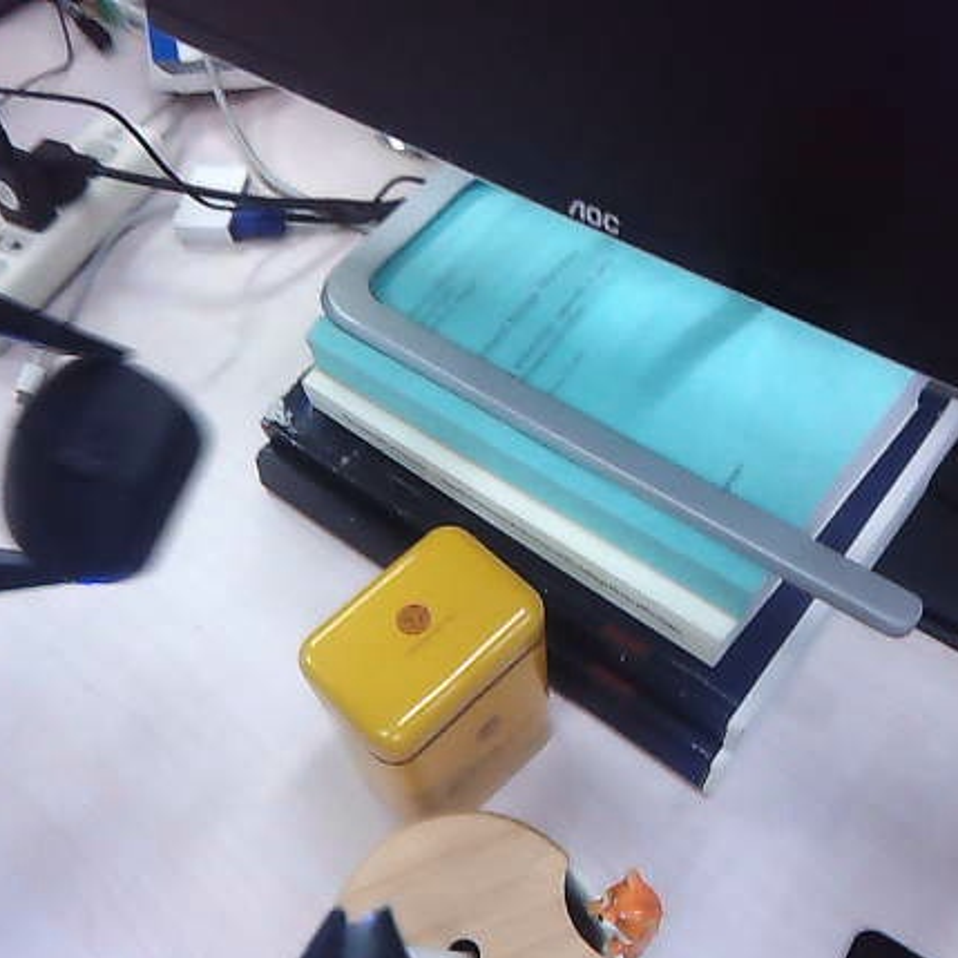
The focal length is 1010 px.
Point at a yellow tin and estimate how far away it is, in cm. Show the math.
Position in the image: (427, 664)
Opposite edges: (358, 751), (537, 596)
Size in the image = √((537 − 358)² + (751 − 596)²) = 237 px
Physical size ≈ 8.6 cm
Distance = focal length × physical size ÷ size in the image = 1010 × 8.6 ÷ 237 = 36.6 cm
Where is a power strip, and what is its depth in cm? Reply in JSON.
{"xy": [25, 266], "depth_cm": 64.4}
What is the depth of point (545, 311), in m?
0.494
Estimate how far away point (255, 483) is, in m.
0.583
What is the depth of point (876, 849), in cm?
44.5
